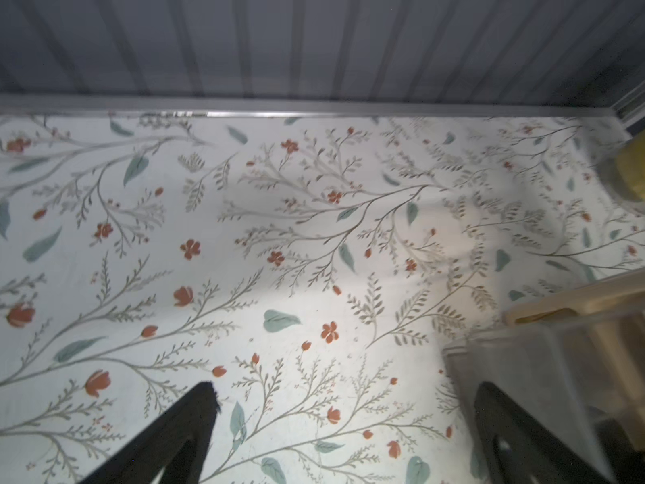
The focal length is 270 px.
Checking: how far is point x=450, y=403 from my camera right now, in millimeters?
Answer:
Approx. 234 mm
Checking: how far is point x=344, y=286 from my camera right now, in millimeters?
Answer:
Approx. 259 mm
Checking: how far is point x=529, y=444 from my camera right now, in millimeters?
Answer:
Approx. 63 mm
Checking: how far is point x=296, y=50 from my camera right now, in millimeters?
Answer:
Approx. 307 mm
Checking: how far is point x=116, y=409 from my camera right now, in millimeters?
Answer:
Approx. 202 mm
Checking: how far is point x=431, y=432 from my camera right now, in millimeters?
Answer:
Approx. 223 mm
